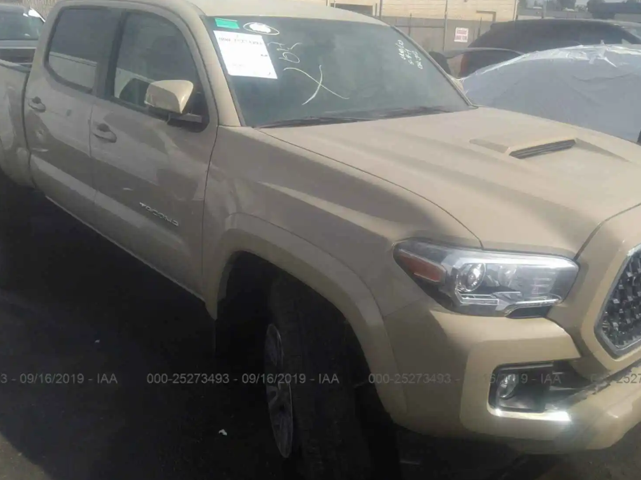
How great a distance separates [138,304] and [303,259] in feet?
7.99

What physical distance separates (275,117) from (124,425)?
162 centimetres

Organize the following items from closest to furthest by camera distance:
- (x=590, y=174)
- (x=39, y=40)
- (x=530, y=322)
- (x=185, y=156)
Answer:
(x=530, y=322) → (x=590, y=174) → (x=185, y=156) → (x=39, y=40)

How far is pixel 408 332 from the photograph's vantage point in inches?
79.4

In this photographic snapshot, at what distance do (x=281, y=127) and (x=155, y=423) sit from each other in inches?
60.9

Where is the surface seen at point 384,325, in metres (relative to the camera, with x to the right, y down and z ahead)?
(0.21, 0.27, 2.07)

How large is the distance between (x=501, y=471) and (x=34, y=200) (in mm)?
4249

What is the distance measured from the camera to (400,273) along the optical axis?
6.69 feet

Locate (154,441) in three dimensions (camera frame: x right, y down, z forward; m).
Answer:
(-0.76, 0.92, 3.07)

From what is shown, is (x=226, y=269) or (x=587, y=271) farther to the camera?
(x=226, y=269)

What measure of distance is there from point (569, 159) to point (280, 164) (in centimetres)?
119

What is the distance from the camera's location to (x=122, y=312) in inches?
170

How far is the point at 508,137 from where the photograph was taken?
2780 millimetres

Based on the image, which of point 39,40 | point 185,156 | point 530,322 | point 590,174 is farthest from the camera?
point 39,40

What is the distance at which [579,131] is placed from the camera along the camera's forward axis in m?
3.19

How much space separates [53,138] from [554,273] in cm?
334

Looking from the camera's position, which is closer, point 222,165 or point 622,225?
point 622,225

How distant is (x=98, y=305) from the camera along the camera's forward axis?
14.4 ft

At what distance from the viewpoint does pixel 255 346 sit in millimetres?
3144

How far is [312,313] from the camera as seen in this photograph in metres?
2.43

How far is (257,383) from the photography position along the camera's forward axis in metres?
3.49

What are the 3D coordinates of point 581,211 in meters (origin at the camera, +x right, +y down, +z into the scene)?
(0.86, -0.09, 2.11)

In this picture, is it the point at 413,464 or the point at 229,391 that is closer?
the point at 413,464
